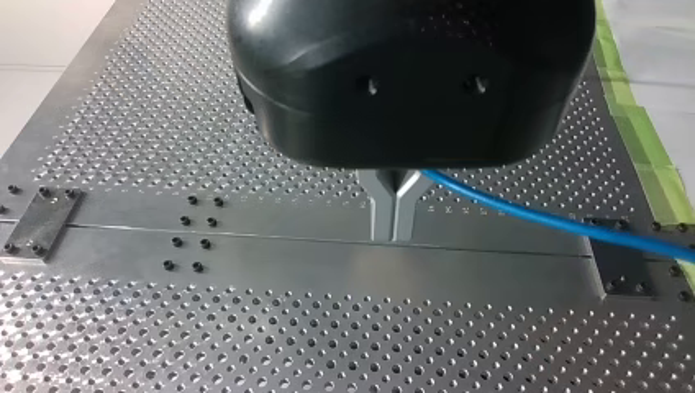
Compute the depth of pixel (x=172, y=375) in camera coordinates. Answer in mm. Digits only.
449

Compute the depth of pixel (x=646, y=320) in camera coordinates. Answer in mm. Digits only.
486

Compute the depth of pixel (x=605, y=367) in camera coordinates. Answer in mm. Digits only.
456

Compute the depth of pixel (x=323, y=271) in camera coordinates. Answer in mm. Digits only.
518

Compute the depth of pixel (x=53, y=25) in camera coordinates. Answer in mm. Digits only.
1692

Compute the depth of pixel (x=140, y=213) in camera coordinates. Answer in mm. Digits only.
564

